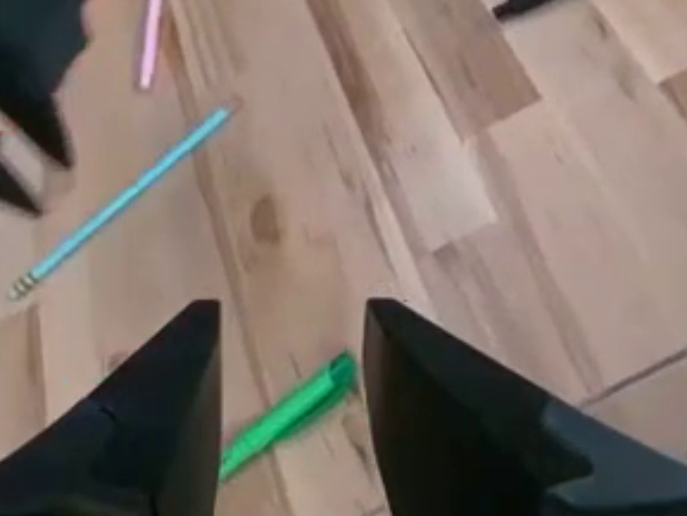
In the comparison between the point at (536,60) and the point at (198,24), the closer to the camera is the point at (536,60).
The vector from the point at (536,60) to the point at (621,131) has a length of 0.06 meters.
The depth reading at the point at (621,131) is 0.37 meters.
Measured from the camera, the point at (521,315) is 0.35 meters away.
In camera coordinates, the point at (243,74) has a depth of 0.47 meters.
